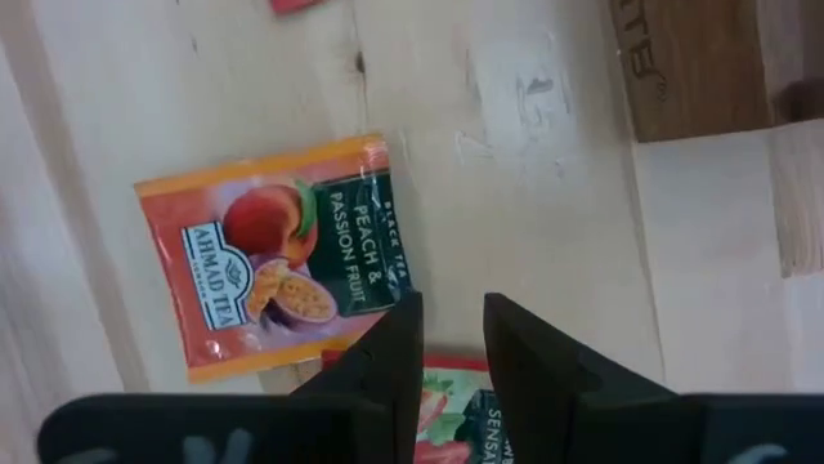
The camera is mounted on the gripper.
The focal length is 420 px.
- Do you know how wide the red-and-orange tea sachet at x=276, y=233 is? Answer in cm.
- I'd say 7.4 cm.
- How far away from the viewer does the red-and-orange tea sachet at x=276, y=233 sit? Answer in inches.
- The red-and-orange tea sachet at x=276, y=233 sits about 5.1 in away.
